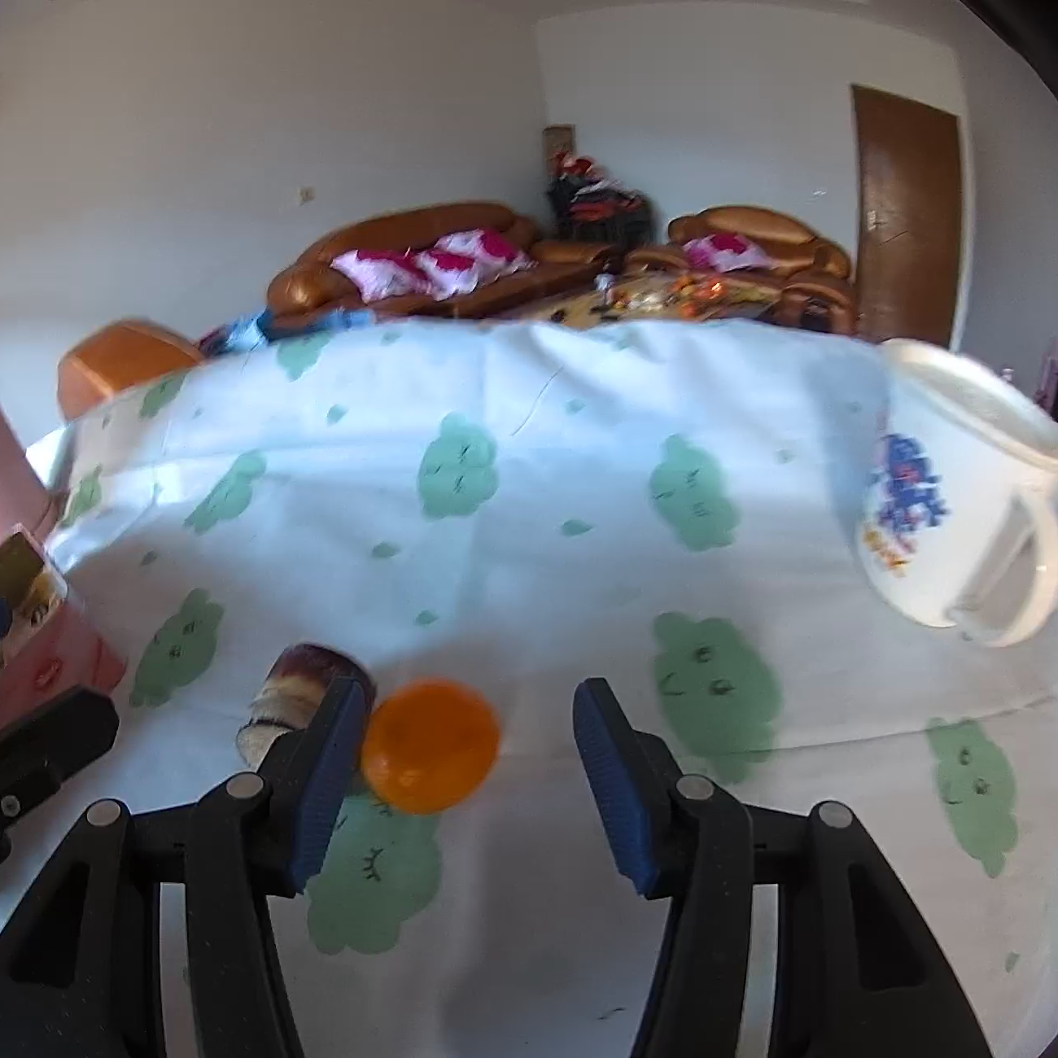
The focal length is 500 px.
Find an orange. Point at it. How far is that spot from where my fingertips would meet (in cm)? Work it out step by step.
Where the fingertips would meet: pixel (469, 698), depth: about 12.9 cm
Orange: pixel (435, 736), depth: about 12.5 cm
Ahead = object depth - fingertip depth = 12.5 - 12.9 = -0.4 cm
Right of the fingertips: about -0.9 cm
Down from the fingertips: about 1.0 cm
Straight-line distance = sqrt(ahead^2 + right^2 + down^2) = sqrt((-0.4)^2 + (-0.9)^2 + 1.0^2) = 1.4 cm
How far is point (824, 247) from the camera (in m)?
2.16
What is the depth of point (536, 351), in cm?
26.4
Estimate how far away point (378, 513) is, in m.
0.25
